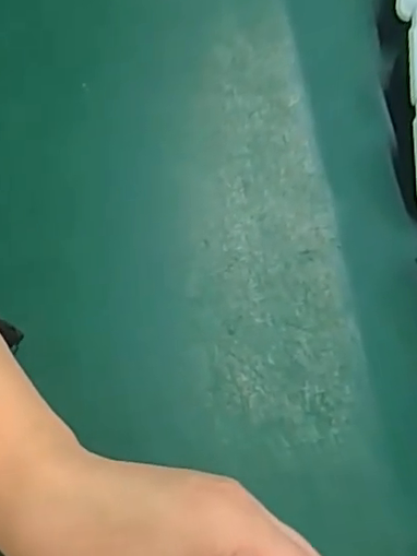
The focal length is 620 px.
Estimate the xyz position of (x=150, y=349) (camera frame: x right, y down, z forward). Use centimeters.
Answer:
(-3.0, 3.6, 31.3)

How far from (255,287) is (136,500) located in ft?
0.539

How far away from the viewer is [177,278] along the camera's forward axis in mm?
332

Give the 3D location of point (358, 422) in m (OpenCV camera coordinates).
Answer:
(0.072, 0.071, 0.317)

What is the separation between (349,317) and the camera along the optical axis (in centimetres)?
33.7

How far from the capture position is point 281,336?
32.9cm

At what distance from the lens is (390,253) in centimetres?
36.1

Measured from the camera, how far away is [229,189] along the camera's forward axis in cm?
35.8

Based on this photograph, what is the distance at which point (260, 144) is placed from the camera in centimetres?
37.2

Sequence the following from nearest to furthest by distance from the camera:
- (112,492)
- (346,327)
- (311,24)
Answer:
(112,492) < (346,327) < (311,24)

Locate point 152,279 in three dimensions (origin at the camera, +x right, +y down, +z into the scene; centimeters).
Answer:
(-3.1, 0.1, 33.1)

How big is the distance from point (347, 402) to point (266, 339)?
5.0 cm

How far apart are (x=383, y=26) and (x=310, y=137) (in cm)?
11.8

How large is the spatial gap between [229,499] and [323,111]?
26.7 cm

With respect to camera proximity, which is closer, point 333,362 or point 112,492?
point 112,492

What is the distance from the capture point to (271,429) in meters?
0.309

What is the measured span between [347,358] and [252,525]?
0.149m

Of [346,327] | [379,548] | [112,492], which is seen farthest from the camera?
[346,327]

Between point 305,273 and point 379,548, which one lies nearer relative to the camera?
point 379,548

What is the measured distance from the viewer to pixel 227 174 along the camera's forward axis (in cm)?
36.2

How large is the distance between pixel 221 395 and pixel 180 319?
4.4cm

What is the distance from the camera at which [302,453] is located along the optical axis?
308mm

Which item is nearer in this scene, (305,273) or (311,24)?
(305,273)
